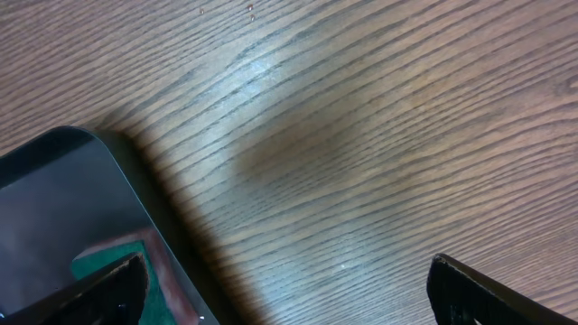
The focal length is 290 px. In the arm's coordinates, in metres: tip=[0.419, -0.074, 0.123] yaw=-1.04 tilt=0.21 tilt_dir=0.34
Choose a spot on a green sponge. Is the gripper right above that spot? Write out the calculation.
Green sponge: at (83, 267)
Spot straight below the gripper: (280, 171)
Error right in the picture: about -0.143 m
Error up in the picture: about -0.066 m
Picture right, in the arm's axes = (cos(yaw), sin(yaw)) = (cos(-1.04), sin(-1.04)) = (0.506, -0.862)
Picture up, in the arm's axes = (-sin(yaw), cos(yaw)) = (0.862, 0.506)
Move = error right * picture right + error up * picture up = -0.143 * (0.506, -0.862) + (-0.066) * (0.862, 0.506) = (-0.129, 0.090) m
Goal = tip + move = (0.419, -0.074) + (-0.129, 0.090) = (0.290, 0.016) m
Length of the move = sqrt((-0.129)^2 + 0.090^2) = 0.157 m
Lined up (within 0.02 m)? 0.157 >= 0.02, so no
